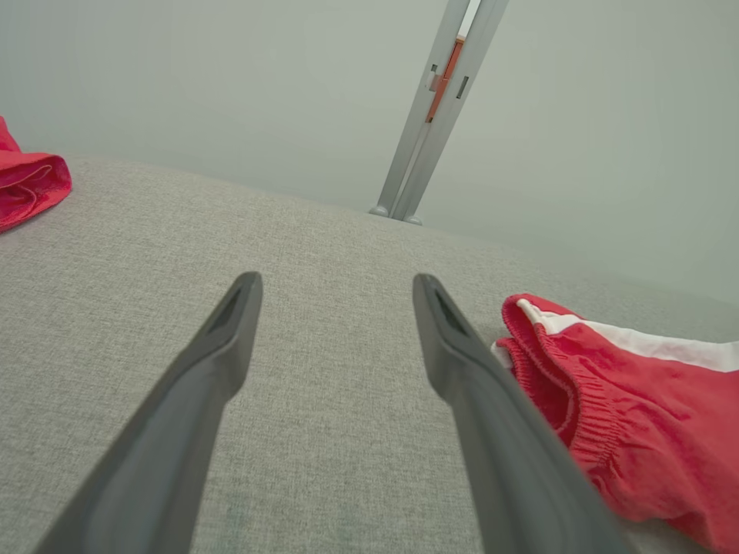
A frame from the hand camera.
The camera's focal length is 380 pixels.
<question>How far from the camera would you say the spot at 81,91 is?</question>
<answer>56.0 centimetres</answer>
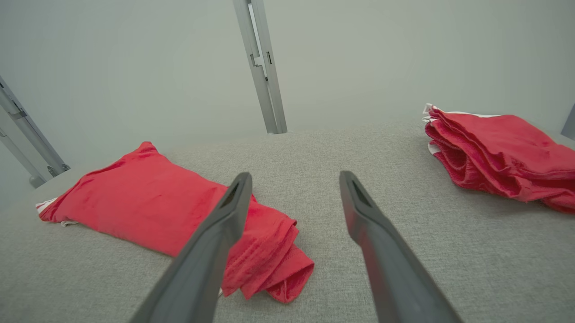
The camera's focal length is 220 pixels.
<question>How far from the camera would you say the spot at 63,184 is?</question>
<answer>45.1 centimetres</answer>
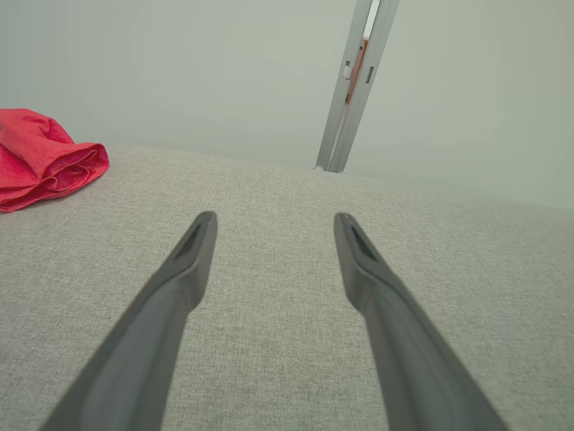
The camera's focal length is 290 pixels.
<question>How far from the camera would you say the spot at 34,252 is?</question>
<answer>22.3 centimetres</answer>
